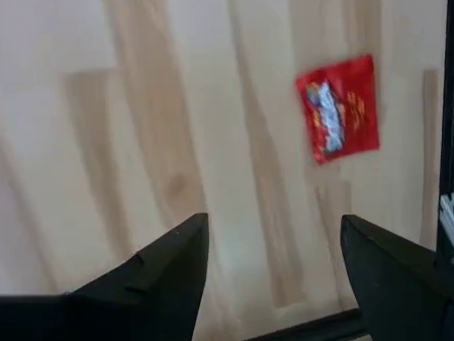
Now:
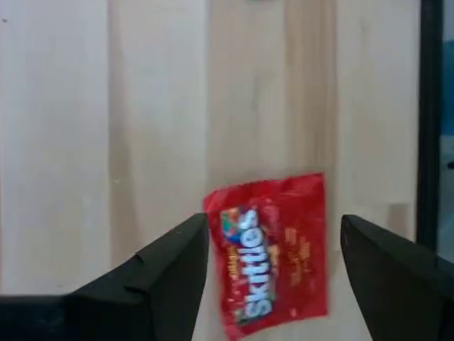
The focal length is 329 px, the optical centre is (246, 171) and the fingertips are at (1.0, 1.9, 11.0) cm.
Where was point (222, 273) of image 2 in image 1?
[310, 125]
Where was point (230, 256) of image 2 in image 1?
[313, 113]
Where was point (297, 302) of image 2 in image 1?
[359, 140]
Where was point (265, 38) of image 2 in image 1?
out of view
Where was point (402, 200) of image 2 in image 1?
[434, 66]
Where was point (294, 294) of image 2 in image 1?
[356, 135]
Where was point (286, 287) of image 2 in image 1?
[351, 131]
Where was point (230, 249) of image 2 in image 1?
[313, 109]
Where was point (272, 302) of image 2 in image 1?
[342, 141]
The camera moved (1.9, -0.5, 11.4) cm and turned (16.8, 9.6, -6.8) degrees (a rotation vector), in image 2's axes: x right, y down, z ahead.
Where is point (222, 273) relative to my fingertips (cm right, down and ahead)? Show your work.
Same point in image 1: (310, 125)
Lens distortion: small
Without the rotation = (310, 125) rotated by (-16.8, -9.6, 6.8) degrees = (253, 227)
Disparity in y = 227 − 273 = -46 px
Pixels from centre = 227 − 171 = 56 px
Depth = (focal length × move down − pixels from centre × move ahead) ÷ disparity = (329 × (-0.5) − 56 × 11.4) ÷ (-46) = (-164.5 − 638.4) ÷ (-46) = -802.9 ÷ (-46) = 17.5 cm
Right of the camera = (x − centre x) × depth ÷ focal length = (222 − 246) × 17.5 ÷ 329 = -1.3 cm
Down from the camera = (y − centre y) × depth ÷ focal length = (273 − 171) × 17.5 ÷ 329 = 5.4 cm
Offset = (right, down, depth) − fingertips = (-1.3, 5.4, 17.5) − (1.0, 1.9, 11.0) = (-2.3, 3.5, 6.5) cm
If I closed now, would that point be between the fingertips? no
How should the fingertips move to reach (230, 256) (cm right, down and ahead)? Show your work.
Same point in image 1: (313, 113)
Lens distortion: small
Without the rotation = (313, 113) rotated by (-16.8, -9.6, 6.8) degrees = (257, 215)
Disparity in y = 215 − 256 = -41 px
Pixels from centre = 215 − 171 = 44 px
Depth = (focal length × move down − pixels from centre × move ahead) ÷ disparity = (329 × (-0.5) − 44 × 11.4) ÷ (-41) = (-164.5 − 501.6) ÷ (-41) = -666.1 ÷ (-41) = 16.2 cm
Right of the camera = (x − centre x) × depth ÷ focal length = (230 − 246) × 16.2 ÷ 329 = -0.8 cm
Down from the camera = (y − centre y) × depth ÷ focal length = (256 − 171) × 16.2 ÷ 329 = 4.2 cm
Offset = (right, down, depth) − fingertips = (-0.8, 4.2, 16.2) − (1.0, 1.9, 11.0) = (-1.8, 2.3, 5.2) cm
If I closed now, would that point be between the fingertips? no
